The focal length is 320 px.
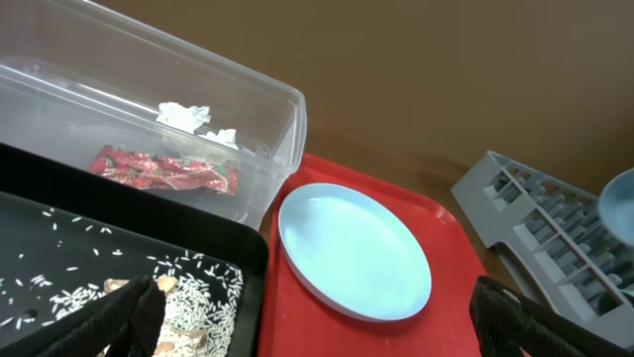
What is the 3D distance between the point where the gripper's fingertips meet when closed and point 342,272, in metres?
0.249

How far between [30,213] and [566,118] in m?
0.834

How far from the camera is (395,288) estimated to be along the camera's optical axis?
345mm

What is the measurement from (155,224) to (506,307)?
0.263 m

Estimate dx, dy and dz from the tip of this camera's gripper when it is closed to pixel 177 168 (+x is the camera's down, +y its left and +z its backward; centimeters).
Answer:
(-4.3, 10.8, -15.5)

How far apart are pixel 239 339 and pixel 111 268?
11.0 cm

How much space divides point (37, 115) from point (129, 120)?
6.8 centimetres

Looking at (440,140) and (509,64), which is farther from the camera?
(440,140)

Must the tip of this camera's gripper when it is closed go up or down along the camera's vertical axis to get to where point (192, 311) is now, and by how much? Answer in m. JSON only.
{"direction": "down", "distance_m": 0.065}

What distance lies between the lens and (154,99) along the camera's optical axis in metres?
0.394

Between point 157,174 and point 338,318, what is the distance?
199mm

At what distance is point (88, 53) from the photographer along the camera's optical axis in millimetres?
363

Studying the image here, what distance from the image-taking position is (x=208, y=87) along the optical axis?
0.388 m

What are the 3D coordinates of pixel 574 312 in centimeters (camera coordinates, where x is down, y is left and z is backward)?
(15.9, -30.6, -37.9)

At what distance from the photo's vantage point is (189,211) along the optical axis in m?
0.262

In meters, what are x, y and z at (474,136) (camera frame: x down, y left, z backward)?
(-0.088, -0.319, -0.652)

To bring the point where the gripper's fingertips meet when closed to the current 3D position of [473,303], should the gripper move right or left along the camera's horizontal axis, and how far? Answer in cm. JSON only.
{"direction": "right", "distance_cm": 4.7}

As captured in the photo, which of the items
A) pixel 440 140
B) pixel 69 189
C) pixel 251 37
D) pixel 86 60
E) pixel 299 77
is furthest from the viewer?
pixel 440 140

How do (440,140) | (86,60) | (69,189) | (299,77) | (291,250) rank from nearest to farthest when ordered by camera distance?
(69,189), (291,250), (86,60), (299,77), (440,140)

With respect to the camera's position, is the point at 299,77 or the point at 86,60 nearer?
the point at 86,60

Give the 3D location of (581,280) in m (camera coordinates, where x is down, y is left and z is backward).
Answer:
(0.123, -0.324, -0.390)

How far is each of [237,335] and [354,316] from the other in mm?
108

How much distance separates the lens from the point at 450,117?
624 mm

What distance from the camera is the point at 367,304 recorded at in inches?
12.29

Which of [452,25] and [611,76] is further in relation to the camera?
[611,76]

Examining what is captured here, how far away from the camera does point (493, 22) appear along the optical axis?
52.9 centimetres

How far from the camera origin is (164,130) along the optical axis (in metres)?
0.227
